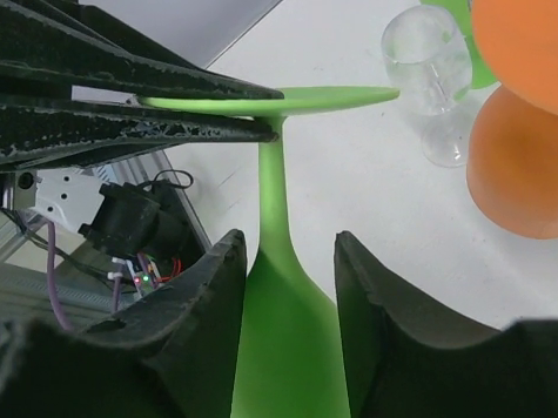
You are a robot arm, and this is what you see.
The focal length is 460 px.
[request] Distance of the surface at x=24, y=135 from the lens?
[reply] 4.0 in
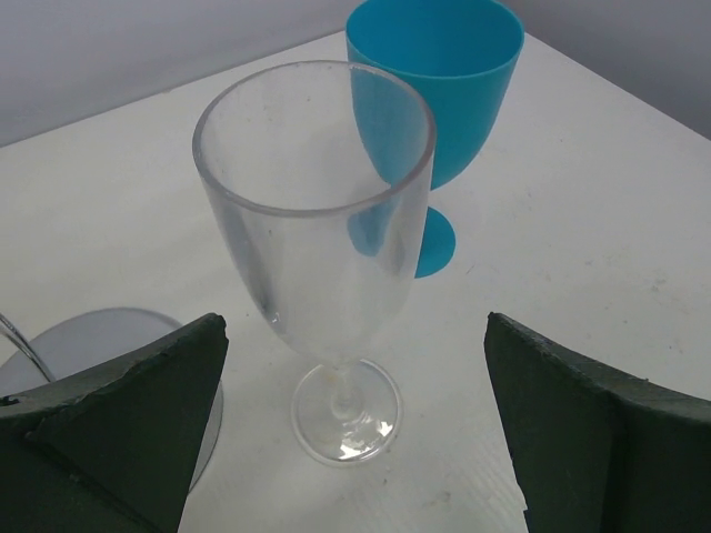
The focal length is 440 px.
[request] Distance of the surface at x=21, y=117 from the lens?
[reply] 17.3 in
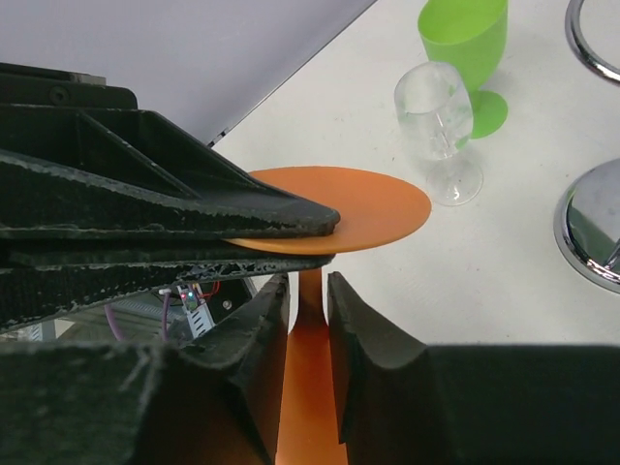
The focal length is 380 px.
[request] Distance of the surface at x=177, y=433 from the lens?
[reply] 1.2 in
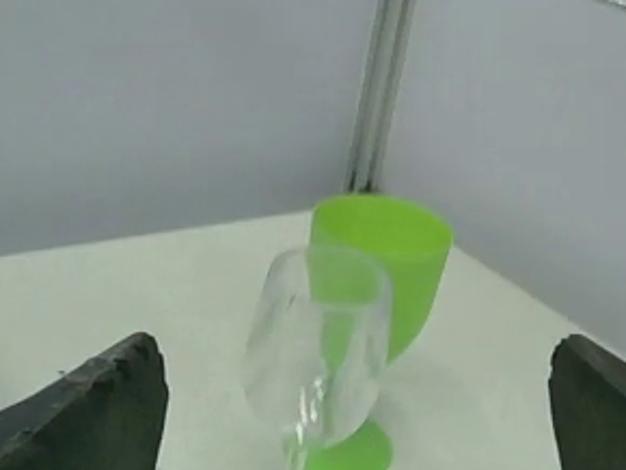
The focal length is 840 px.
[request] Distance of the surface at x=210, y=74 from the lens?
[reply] 33.5 in
